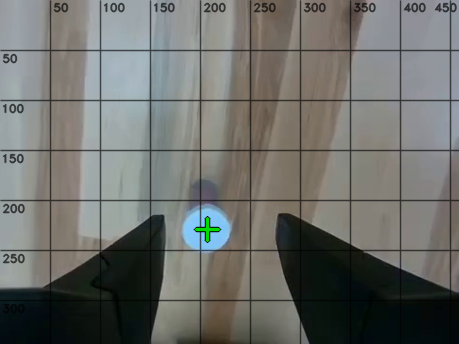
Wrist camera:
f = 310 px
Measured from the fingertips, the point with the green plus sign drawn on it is 5.8 centimeters away.
